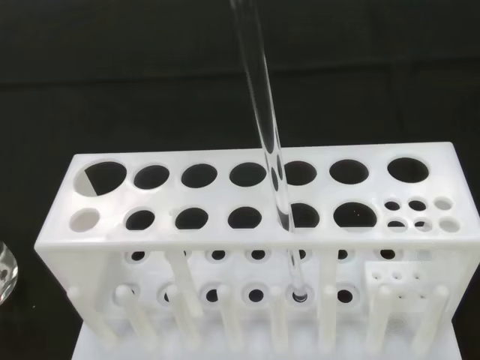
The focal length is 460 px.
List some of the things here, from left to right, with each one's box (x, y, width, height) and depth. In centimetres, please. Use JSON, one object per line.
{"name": "clear glass tube", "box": [0, 242, 18, 62], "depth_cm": 32.5}
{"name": "white test tube rack", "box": [35, 143, 445, 217], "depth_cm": 24.2}
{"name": "clear glass tube", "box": [230, 0, 77, 302], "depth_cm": 14.7}

